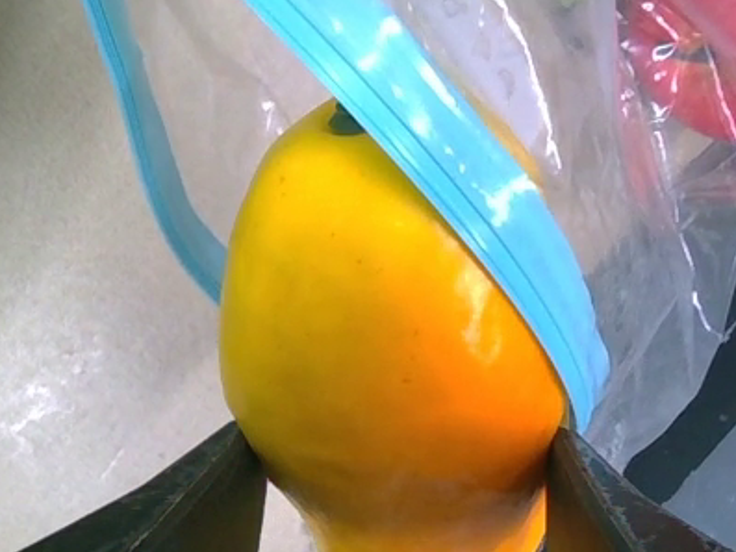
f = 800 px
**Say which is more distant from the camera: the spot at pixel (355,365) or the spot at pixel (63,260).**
The spot at pixel (63,260)

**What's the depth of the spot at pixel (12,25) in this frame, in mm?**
210 mm

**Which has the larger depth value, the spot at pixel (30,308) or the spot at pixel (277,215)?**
The spot at pixel (30,308)

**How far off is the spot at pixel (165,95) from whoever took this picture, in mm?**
229 mm

